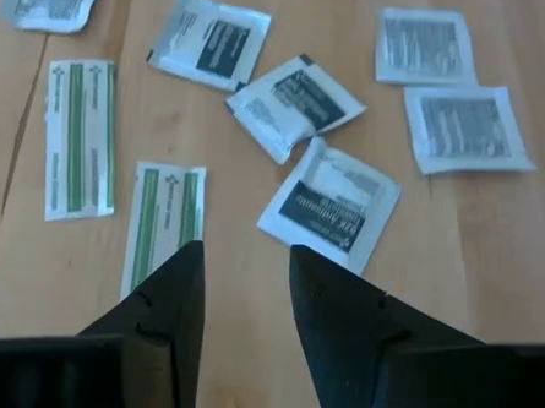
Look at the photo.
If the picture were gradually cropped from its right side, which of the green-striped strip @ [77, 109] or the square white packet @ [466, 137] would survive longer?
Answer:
the green-striped strip
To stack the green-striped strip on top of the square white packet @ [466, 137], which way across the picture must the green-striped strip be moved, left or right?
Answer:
right
